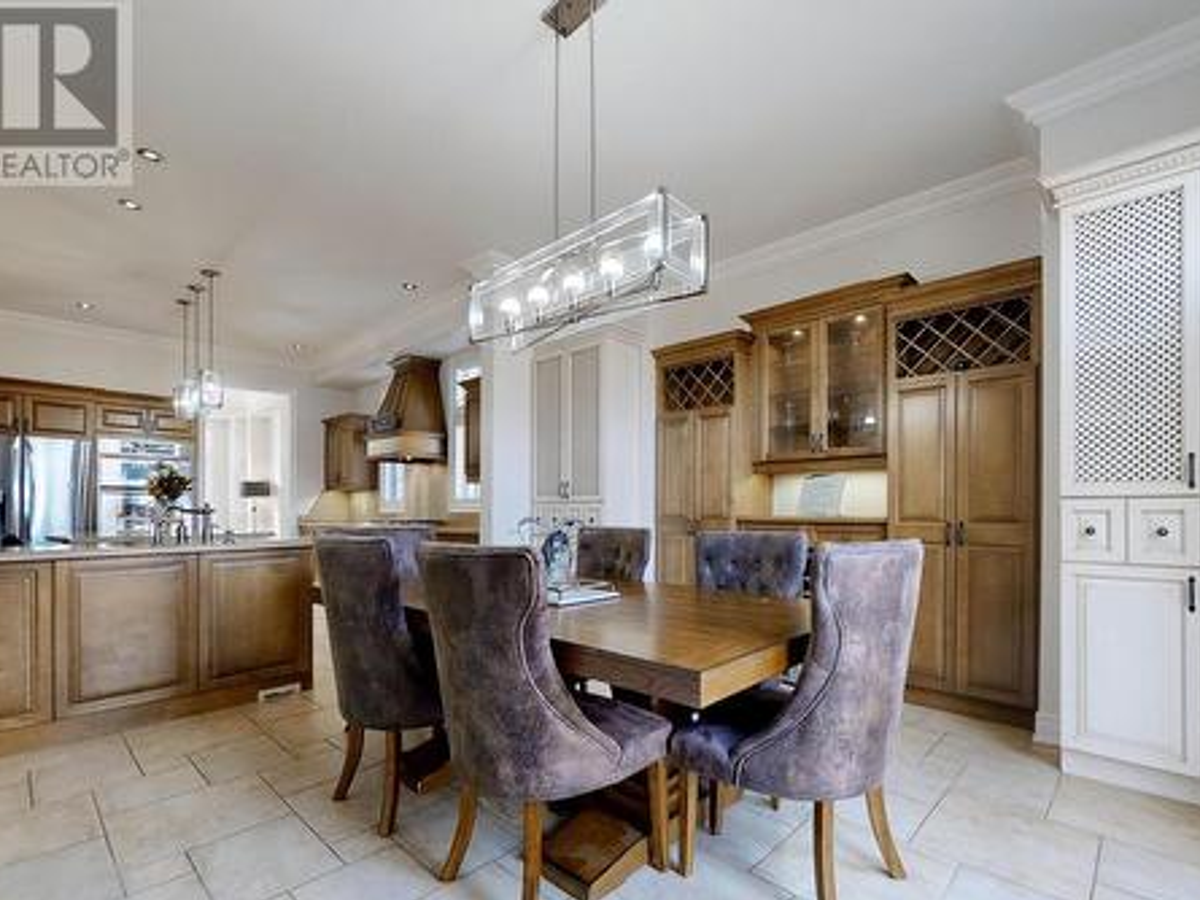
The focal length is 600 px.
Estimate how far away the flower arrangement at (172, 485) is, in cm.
376.0
